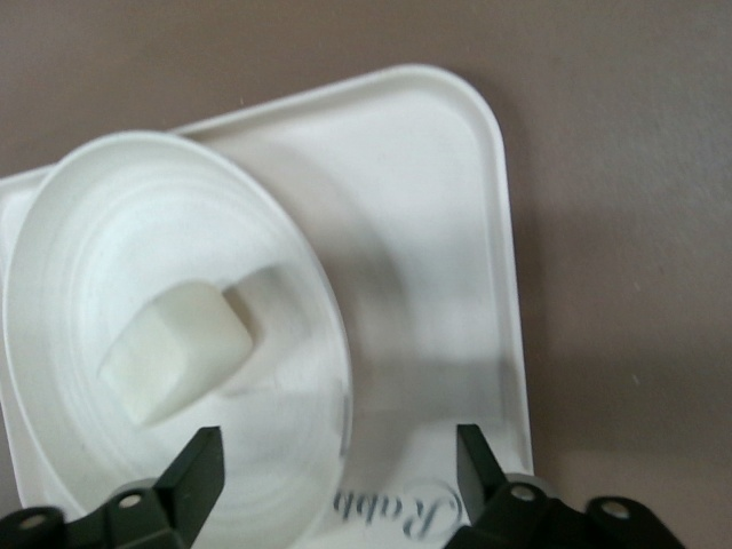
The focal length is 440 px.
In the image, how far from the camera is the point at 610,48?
14.1 centimetres

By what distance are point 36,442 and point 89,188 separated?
0.457 ft

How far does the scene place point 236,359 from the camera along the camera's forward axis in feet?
0.602

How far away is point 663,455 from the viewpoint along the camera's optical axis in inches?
5.90

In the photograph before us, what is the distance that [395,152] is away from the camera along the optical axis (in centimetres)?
16.7

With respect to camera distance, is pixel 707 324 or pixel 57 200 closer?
pixel 707 324

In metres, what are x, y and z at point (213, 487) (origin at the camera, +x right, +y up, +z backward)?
(-0.051, -0.069, -0.143)

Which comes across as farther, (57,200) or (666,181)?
(57,200)

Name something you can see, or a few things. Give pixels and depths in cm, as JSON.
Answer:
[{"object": "plate", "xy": [102, 252], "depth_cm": 22.6}]

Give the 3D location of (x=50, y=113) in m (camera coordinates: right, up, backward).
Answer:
(-0.176, 0.090, -0.243)

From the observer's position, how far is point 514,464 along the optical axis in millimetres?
167

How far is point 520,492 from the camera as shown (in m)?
0.106

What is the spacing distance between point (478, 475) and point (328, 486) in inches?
3.96

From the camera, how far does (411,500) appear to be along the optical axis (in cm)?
18.4

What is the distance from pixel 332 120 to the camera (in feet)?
0.576

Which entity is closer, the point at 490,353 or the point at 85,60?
the point at 490,353

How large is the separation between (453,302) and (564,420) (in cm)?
5.9

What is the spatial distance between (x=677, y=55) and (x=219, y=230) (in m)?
0.183
